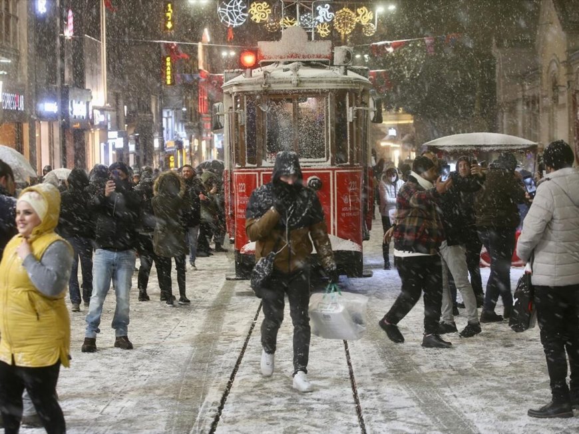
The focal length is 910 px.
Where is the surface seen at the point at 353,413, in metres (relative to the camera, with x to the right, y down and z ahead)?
(0.46, 1.41, 6.54)

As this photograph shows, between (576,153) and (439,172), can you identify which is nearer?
(439,172)

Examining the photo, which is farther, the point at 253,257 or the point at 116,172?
the point at 253,257

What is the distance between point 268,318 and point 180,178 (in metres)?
5.41

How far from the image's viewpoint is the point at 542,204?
6.43 metres

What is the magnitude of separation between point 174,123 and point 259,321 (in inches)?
2052

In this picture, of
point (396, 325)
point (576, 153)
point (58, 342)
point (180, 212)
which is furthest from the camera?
point (576, 153)

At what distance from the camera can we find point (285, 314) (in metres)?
11.2

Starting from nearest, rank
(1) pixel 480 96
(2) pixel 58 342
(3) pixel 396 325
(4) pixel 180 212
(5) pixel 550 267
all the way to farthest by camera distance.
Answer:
(2) pixel 58 342 < (5) pixel 550 267 < (3) pixel 396 325 < (4) pixel 180 212 < (1) pixel 480 96

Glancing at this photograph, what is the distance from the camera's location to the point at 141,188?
544 inches

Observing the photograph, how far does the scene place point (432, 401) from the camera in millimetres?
6820

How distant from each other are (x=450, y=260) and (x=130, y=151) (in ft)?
124

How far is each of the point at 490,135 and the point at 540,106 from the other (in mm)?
19110

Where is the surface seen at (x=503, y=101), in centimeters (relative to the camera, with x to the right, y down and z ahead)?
(946, -510, 4009)

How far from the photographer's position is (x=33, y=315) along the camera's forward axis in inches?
192

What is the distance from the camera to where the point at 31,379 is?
4.85m

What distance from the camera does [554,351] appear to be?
21.1ft

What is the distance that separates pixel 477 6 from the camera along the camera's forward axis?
40.9 meters

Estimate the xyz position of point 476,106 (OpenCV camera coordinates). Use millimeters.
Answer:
(8838, -5246, 42938)

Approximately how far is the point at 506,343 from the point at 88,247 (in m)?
5.68

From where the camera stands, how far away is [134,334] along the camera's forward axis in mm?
9969

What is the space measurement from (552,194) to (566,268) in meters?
0.53
